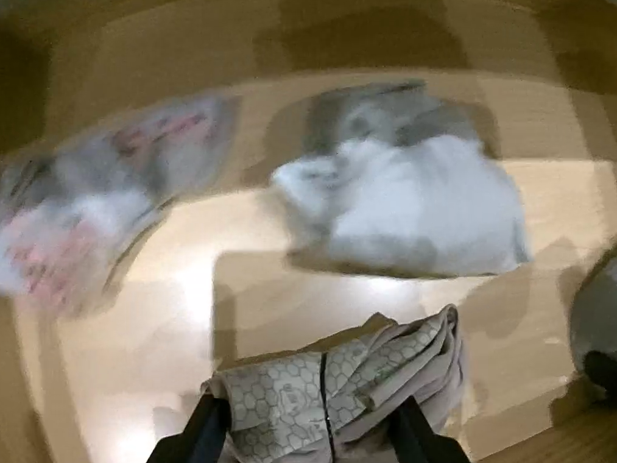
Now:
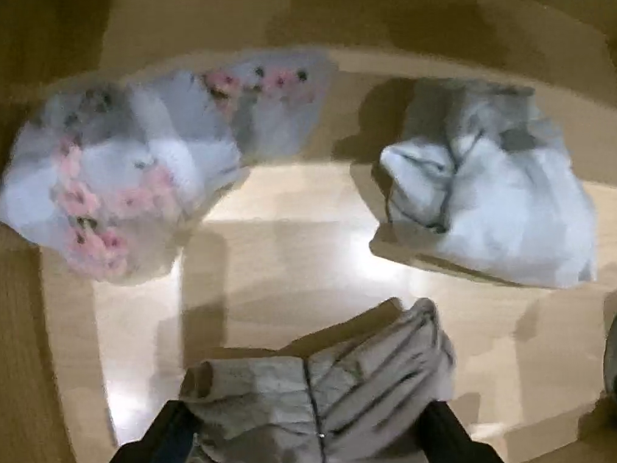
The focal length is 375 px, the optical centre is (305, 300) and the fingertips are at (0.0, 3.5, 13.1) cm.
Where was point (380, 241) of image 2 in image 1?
[294, 254]
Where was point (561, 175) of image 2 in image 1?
[460, 158]
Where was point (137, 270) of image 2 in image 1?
[86, 306]
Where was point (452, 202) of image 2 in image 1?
[336, 206]
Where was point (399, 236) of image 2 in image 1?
[307, 246]
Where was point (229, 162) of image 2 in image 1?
[142, 207]
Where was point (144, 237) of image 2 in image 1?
[82, 280]
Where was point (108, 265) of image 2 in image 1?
[60, 304]
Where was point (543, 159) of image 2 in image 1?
[439, 146]
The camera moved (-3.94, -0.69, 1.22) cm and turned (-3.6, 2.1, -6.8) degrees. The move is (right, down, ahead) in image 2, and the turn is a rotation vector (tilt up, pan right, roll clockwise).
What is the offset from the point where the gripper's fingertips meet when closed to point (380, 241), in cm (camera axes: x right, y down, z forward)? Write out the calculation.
In image 1: (294, 254)
Lens distortion: small
Corrected for the turn = (294, 254) rotated by (3.6, -2.1, 6.8) degrees = (287, 228)
Disparity in x = 287 − 380 = -93 px
Pixels from centre = 287 − 305 = -18 px
Depth = (focal length × move right − pixels from centre × move ahead) ÷ disparity = (375 × (-3.94) − (-18) × 1.22) ÷ (-93) = (-1477.5 − (-21.96)) ÷ (-93) = -1455.54 ÷ (-93) = 15.7 cm
Right of the camera = (x − centre x) × depth ÷ focal length = (380 − 305) × 15.7 ÷ 375 = 3.1 cm
Down from the camera = (y − centre y) × depth ÷ focal length = (241 − 300) × 15.7 ÷ 375 = -2.5 cm
From the fingertips = (right, down, depth) − fingertips = (3.1, -2.5, 15.7) − (0.0, 3.5, 13.1) = (3.1, -6.0, 2.6) cm
Between the fingers? no
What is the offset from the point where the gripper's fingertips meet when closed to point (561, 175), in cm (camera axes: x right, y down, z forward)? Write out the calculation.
In image 1: (460, 158)
Lens distortion: too large to triangulate
Depth ≈ 12.0 cm
Right of the camera ≈ 10.4 cm
Down from the camera ≈ -5.1 cm
From the fingertips = (right, down, depth) − fingertips = (10.4, -5.1, 12.0) − (0.0, 3.5, 13.1) = (10.4, -8.6, -1.1) cm
Between the fingers? no
